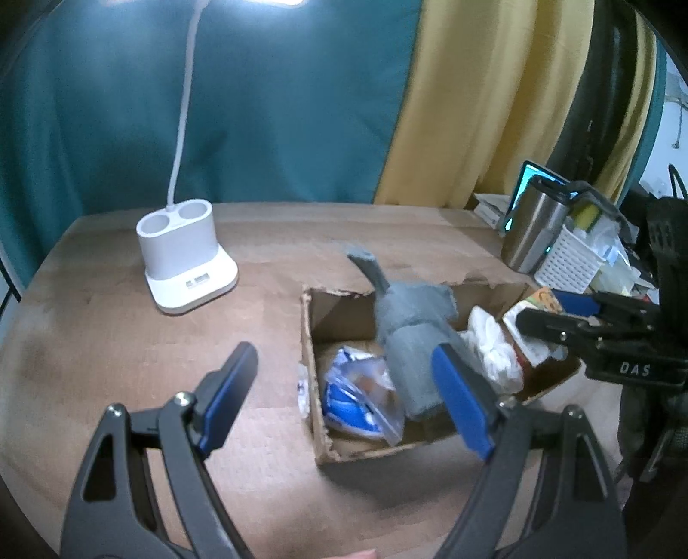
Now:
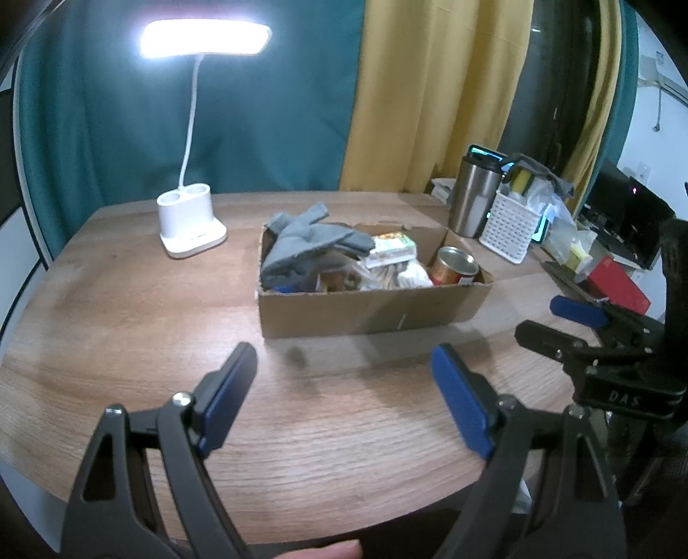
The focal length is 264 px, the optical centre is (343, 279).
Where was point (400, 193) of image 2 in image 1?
[441, 209]
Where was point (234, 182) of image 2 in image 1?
[239, 189]
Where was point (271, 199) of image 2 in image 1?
[290, 215]
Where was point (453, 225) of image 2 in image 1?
[507, 258]
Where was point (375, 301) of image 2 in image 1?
hidden
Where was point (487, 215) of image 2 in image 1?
[547, 250]
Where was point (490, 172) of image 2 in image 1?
[559, 204]
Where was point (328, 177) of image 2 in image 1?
[360, 187]
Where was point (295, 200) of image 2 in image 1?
[321, 217]
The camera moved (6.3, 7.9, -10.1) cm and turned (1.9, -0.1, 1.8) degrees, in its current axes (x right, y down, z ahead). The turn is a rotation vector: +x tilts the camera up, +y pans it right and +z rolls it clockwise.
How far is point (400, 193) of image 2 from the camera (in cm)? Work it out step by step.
Match in image 1: (441, 209)
Lens distortion: too large to triangulate
Estimated depth ~ 63.5 cm
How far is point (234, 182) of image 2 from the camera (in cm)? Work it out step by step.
Match in image 1: (239, 189)
Lens distortion: too large to triangulate
Estimated depth ~ 50.7 cm
